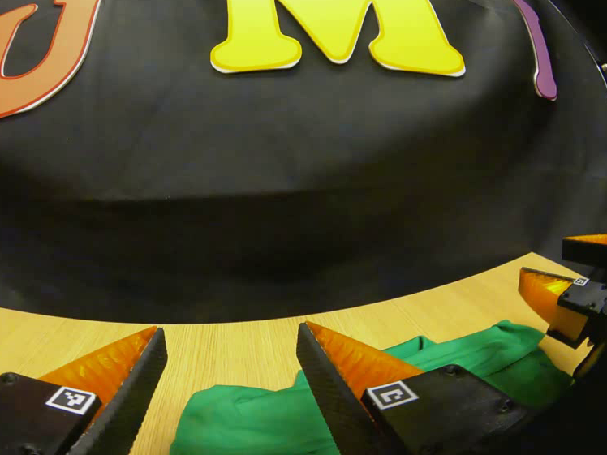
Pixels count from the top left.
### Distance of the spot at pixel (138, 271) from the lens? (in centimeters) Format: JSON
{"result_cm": 27.5}

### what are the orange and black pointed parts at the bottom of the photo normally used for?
gripping and picking things up

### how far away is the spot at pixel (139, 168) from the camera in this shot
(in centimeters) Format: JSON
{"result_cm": 23.3}

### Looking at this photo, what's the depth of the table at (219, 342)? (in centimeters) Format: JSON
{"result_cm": 25.9}

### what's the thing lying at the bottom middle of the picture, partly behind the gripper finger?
a crumpled green cloth

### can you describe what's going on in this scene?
a robot gripper with orange and black fingers is reaching over a light wooden surface with a crumpled green cloth on it. behind that is a big black sheet with colourful letter shapes on it, including a yellow m. part of another similar gripper shows at the right edge.

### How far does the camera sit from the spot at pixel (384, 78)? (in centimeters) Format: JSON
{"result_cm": 27.3}

